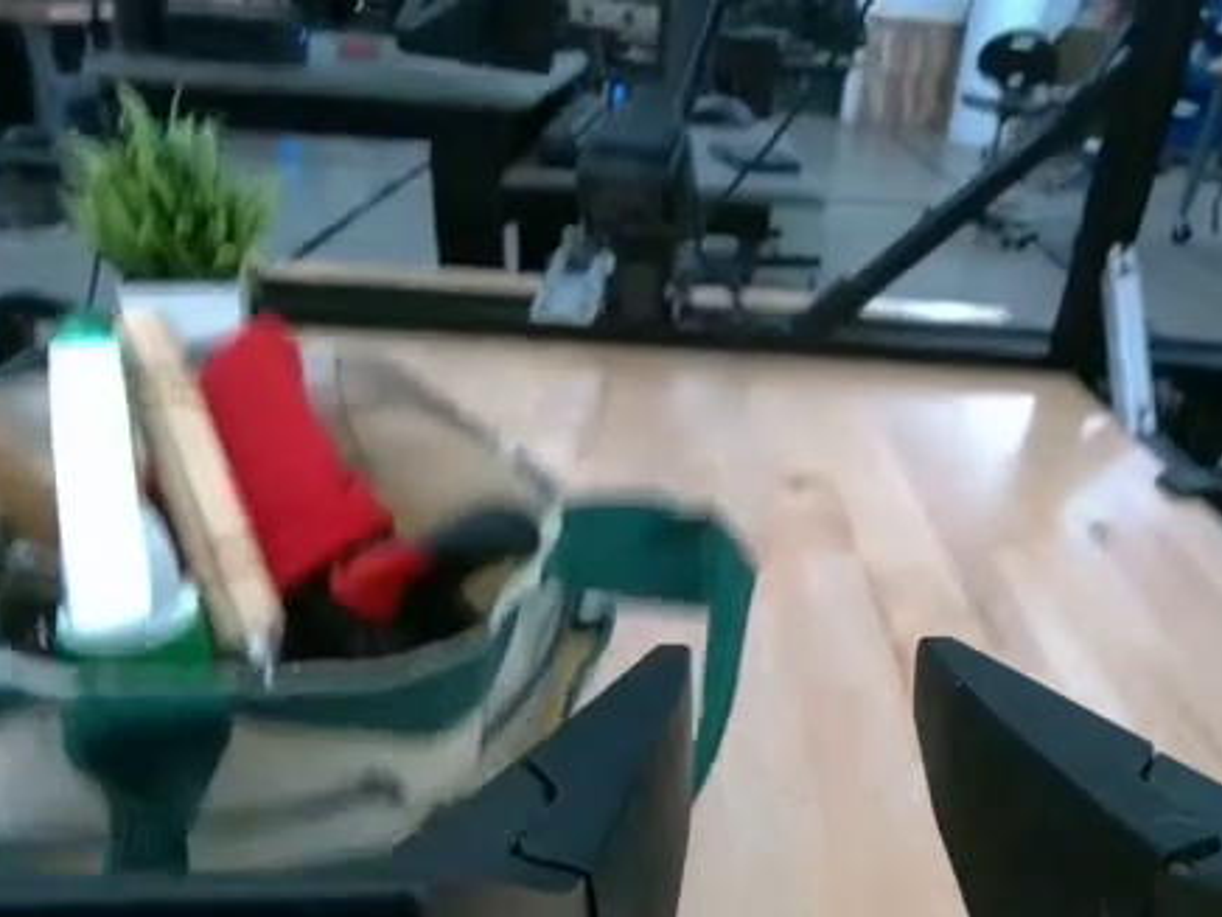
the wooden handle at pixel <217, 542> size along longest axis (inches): 3.6
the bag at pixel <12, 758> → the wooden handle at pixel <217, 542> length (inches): 2.8
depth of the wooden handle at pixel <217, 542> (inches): 8.7
